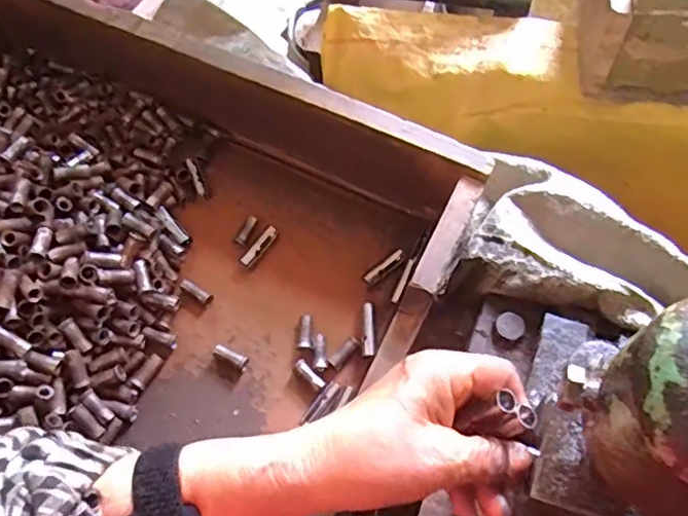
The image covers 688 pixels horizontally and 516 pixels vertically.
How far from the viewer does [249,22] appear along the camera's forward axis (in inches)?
44.40

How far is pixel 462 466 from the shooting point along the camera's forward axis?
284mm

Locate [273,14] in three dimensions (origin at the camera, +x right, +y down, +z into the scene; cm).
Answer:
(-13.3, -45.5, 113.6)

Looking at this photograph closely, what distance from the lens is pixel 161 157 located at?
48.8 centimetres

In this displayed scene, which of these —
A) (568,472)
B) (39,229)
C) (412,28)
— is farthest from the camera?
(412,28)

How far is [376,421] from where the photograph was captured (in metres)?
0.285

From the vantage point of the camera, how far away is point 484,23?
587 mm

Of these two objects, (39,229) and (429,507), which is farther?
(39,229)

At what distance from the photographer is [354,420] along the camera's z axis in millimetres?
289

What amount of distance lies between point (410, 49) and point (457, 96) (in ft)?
0.207

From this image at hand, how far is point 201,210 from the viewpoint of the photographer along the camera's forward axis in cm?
48.5

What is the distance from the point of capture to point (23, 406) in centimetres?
38.7

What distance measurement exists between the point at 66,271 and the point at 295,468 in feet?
0.729

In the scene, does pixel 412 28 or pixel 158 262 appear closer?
pixel 158 262

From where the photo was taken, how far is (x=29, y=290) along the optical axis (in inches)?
15.32

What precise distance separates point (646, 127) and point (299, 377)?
0.381 meters

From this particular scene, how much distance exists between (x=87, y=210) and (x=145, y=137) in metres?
0.085

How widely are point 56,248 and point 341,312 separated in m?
0.202

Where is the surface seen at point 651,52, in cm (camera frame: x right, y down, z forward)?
(24.9, -16.6, 49.2)

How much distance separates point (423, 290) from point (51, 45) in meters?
0.412

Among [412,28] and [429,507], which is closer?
[429,507]

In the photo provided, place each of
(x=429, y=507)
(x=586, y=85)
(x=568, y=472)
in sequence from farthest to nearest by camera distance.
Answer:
(x=586, y=85), (x=429, y=507), (x=568, y=472)

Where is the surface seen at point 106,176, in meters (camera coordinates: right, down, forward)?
(-0.182, -0.063, 0.465)
